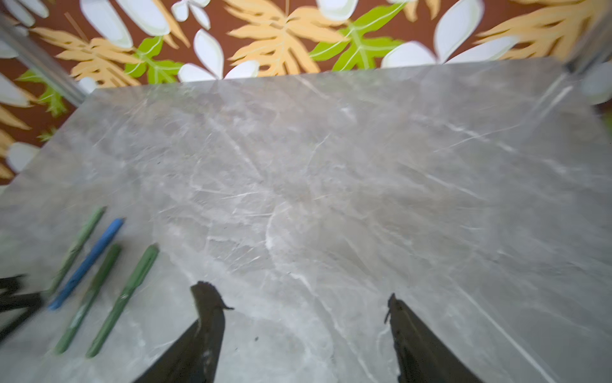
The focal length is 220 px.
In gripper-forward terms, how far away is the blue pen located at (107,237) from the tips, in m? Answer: 0.227 m.
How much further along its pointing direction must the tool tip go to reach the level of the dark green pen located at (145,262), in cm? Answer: 18.9 cm.
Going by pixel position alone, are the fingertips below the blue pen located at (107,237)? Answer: Yes.
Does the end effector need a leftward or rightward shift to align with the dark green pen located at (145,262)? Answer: Left.
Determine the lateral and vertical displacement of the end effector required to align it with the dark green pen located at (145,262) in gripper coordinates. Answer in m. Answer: Left: 0.243 m, down: 0.153 m.
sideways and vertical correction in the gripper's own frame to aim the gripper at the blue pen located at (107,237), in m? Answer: Left: 0.325 m, down: 0.137 m.
